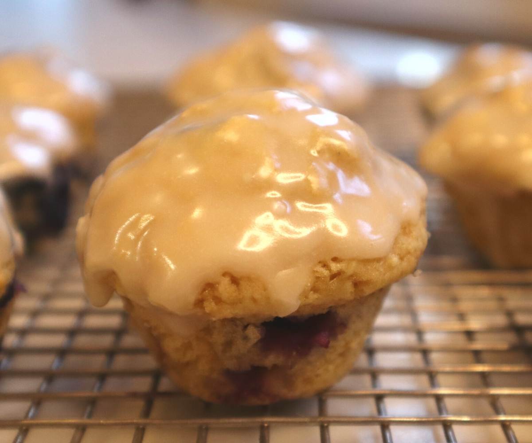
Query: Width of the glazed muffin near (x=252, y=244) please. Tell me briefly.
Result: A gripper closing on the glazed muffin near (x=252, y=244) needs an opening of about 7.2 cm.
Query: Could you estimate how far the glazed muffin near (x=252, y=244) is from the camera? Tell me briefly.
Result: The glazed muffin near (x=252, y=244) lies at roughly 16.7 cm from the camera.
